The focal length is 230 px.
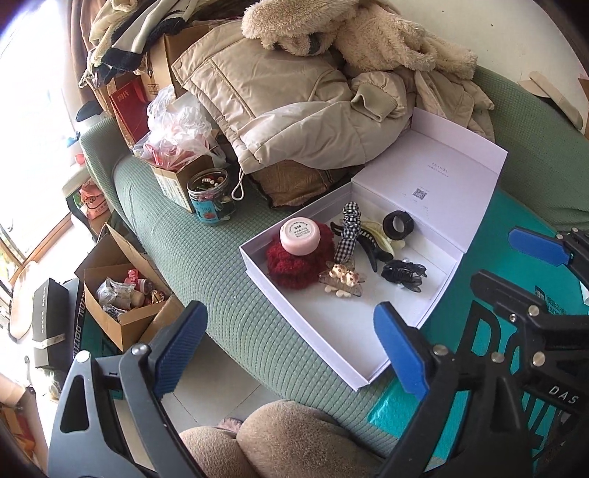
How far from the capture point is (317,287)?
0.986ft

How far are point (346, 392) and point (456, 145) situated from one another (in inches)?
18.93

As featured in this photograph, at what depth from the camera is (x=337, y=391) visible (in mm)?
215

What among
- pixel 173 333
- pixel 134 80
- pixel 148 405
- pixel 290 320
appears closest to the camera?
pixel 148 405

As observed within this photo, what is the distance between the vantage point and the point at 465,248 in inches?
9.86

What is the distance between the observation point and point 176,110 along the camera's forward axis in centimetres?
35.6

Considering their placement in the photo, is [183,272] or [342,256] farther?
[183,272]

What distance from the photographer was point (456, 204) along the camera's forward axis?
0.289 m

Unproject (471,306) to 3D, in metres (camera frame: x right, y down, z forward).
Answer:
(0.271, 0.106, 0.248)

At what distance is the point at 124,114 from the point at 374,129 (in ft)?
2.529

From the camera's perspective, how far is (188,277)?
352mm

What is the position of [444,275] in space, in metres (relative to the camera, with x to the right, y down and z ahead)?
(0.237, 0.061, 0.289)

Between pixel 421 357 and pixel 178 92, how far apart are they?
1.894 feet

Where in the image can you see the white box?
[434,294]

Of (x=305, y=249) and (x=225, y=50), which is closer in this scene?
(x=305, y=249)

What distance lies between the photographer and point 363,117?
0.347 meters

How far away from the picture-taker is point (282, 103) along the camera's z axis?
336mm

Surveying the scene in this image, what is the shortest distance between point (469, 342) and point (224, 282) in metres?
0.371
